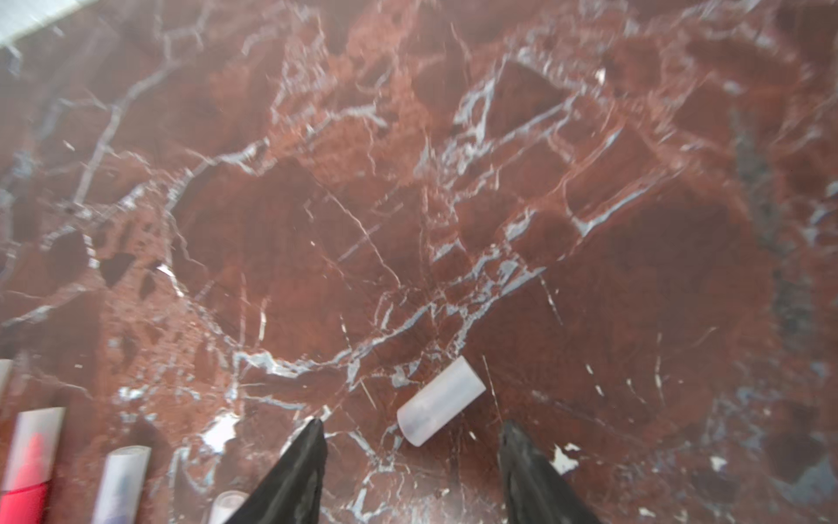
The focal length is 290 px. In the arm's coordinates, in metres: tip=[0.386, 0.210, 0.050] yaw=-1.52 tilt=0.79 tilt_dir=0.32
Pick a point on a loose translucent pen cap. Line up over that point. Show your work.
Loose translucent pen cap: pixel (440, 398)
Where the gripper would land: (428, 417)
Offset right in the image ≈ 0.005 m
Offset up in the image ≈ 0.007 m
Image right, in the arm's axes = (cos(yaw), sin(yaw)) = (cos(-1.52), sin(-1.52)) = (0.051, -0.999)
Image up, in the arm's axes = (-sin(yaw), cos(yaw)) = (0.999, 0.051)
Move = offset right · image right + offset up · image up = 0.005 · (0.051, -0.999) + 0.007 · (0.999, 0.051) = (0.007, -0.005) m
Goal = tip + move = (0.386, 0.210) + (0.007, -0.005) = (0.393, 0.205) m
Distance to move = √(0.007² + (-0.005)²) = 0.009 m
Lined up to begin with (within 0.02 m)? 0.009 < 0.02, so yes
